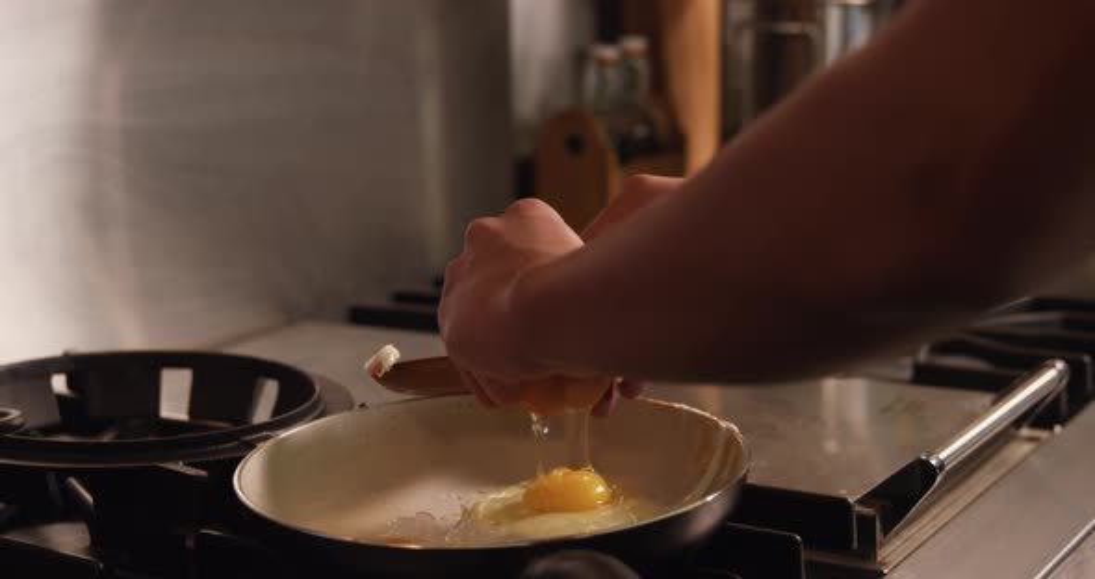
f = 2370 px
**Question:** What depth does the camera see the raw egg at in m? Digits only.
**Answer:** 1.14

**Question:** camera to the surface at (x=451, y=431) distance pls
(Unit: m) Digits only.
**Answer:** 1.23

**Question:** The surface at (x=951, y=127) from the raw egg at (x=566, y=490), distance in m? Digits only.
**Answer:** 0.37

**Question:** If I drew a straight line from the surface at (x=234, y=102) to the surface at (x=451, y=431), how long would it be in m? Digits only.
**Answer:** 0.47

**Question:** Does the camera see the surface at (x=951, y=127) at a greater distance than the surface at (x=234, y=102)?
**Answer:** no

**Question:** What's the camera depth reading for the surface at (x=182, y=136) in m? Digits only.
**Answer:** 1.56

